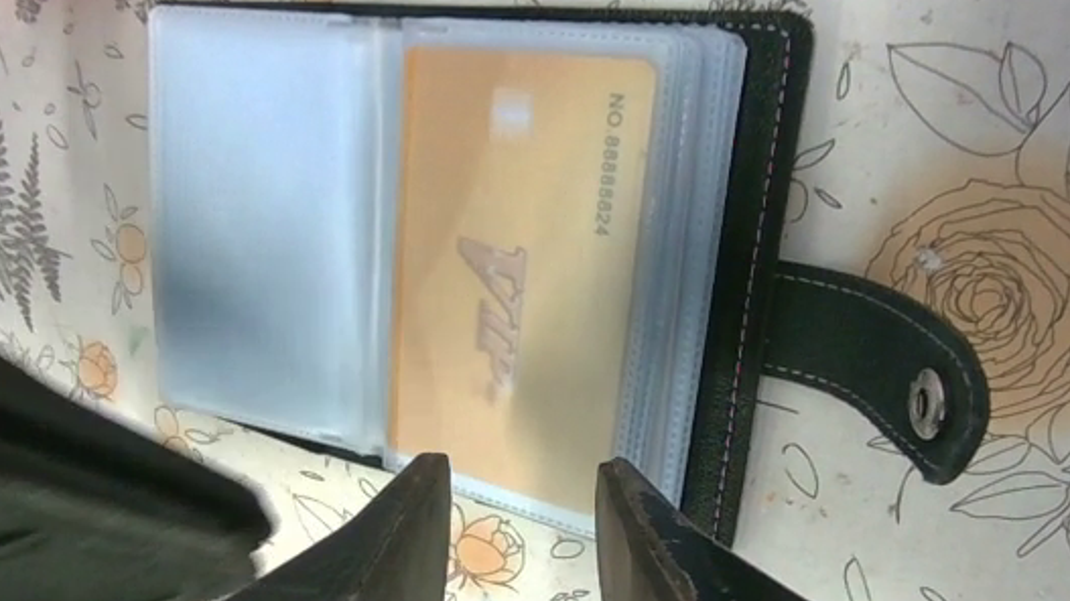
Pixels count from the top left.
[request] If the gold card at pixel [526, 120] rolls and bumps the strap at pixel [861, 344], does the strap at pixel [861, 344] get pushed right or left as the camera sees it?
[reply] right
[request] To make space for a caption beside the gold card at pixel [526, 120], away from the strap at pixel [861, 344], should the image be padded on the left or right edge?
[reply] left
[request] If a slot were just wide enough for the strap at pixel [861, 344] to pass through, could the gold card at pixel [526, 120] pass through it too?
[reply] no
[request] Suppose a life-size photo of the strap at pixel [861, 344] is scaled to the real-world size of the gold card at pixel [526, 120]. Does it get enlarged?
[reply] yes
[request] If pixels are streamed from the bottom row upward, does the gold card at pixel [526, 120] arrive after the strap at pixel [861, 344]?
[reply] yes
